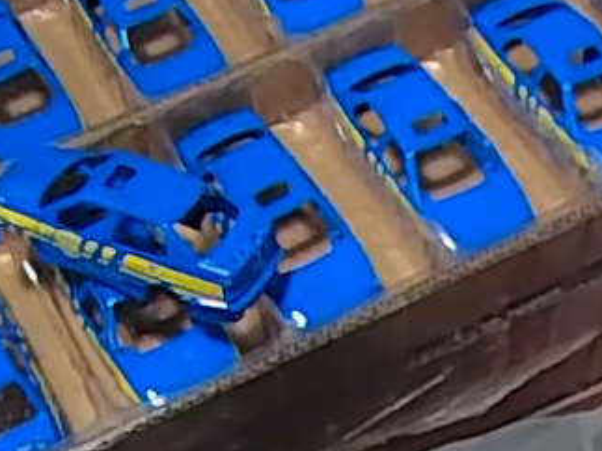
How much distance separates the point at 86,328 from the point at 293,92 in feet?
0.559

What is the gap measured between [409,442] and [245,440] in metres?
0.103

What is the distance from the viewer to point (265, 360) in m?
0.471

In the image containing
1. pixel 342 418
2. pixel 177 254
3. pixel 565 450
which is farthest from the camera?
pixel 342 418

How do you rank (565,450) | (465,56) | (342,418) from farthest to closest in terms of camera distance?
1. (465,56)
2. (342,418)
3. (565,450)

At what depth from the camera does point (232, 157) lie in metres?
0.540

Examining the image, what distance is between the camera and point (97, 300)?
0.501m

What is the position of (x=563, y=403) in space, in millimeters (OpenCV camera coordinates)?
(138, 94, 623)

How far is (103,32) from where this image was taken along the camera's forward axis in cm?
65.5

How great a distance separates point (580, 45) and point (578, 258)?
0.106 metres

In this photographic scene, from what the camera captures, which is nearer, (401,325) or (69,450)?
(69,450)

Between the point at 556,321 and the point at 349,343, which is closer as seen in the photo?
the point at 349,343

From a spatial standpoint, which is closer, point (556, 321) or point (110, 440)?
point (110, 440)

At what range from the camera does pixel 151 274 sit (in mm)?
475

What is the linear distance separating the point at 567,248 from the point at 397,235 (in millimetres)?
78

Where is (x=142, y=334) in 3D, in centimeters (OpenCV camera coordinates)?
(-7.3, 5.0, 53.7)

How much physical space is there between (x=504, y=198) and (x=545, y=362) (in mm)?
91

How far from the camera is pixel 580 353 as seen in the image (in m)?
0.590

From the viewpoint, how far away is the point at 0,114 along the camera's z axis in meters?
0.621

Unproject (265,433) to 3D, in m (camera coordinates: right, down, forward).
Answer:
(-0.015, 0.090, 0.505)

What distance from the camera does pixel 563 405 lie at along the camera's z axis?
62.4cm

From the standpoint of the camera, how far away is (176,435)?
1.549ft

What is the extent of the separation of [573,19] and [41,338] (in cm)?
29.5
